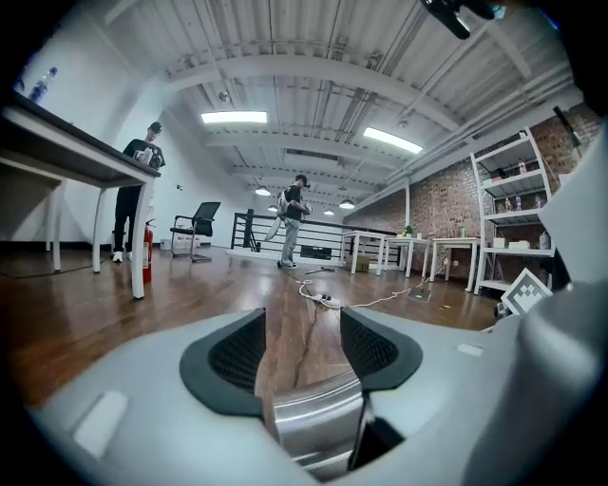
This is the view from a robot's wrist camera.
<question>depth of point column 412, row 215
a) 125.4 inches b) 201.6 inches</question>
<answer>a) 125.4 inches</answer>
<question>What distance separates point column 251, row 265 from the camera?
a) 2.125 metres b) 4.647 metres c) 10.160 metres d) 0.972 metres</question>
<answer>a) 2.125 metres</answer>
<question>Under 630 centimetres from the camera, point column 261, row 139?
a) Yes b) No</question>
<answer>a) Yes</answer>
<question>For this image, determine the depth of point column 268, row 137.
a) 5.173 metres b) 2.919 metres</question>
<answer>b) 2.919 metres</answer>
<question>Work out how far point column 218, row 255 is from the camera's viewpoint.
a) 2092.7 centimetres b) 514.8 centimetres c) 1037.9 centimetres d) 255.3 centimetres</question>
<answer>d) 255.3 centimetres</answer>
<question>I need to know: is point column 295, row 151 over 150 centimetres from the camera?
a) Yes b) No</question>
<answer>a) Yes</answer>
